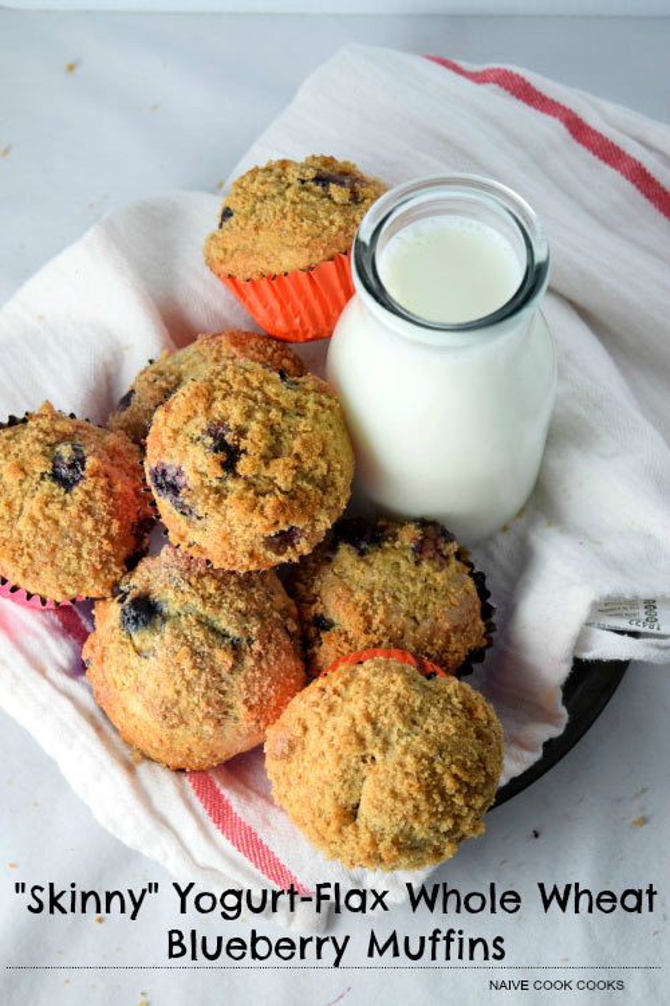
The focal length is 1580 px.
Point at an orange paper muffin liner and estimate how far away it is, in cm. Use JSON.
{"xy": [298, 299], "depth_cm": 55.8}
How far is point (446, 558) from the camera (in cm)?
53.7
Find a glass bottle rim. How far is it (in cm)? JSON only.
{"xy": [450, 189], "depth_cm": 49.7}
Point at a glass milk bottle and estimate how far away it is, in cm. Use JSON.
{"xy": [448, 352], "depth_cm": 48.1}
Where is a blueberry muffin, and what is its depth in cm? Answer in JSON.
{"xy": [386, 765], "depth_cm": 48.2}
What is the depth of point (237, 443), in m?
0.491
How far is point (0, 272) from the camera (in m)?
0.699
